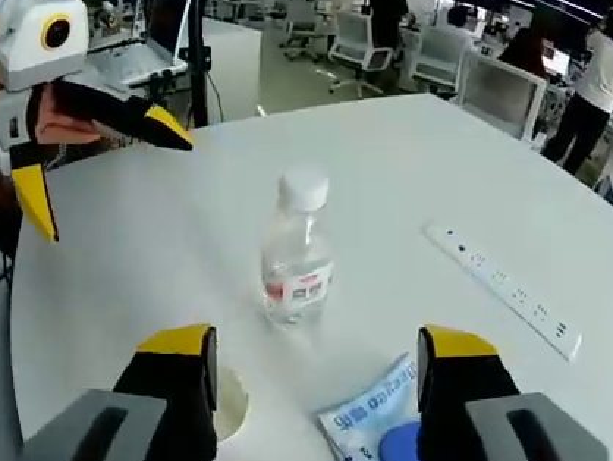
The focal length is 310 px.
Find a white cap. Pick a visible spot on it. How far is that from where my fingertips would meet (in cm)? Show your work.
Where the fingertips would meet: pixel (337, 316), depth ≈ 12.8 cm
White cap: pixel (304, 185), depth ≈ 19.4 cm
Ahead = object depth - fingertip depth = 19.4 - 12.8 = 6.6 cm
Right of the fingertips ≈ -1.6 cm
Down from the fingertips ≈ -5.8 cm
Distance = sqrt(ahead^2 + right^2 + down^2) = sqrt(6.6^2 + (-1.6)^2 + (-5.8)^2) = 8.9 cm
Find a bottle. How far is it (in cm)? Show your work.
Pixel: (295, 251)
Edge pixels: (263, 245), (330, 245)
Apparent size = 330 - 263 = 67 px
Actual size ≈ 5.0 cm
Distance from the camera = focal length * actual size / apparent size = 310 * 5.0 / 67 = 23.1 cm
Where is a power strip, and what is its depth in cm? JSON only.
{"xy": [445, 237], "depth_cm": 41.8}
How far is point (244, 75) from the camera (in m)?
1.956
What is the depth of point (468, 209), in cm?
47.9
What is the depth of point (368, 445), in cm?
18.7
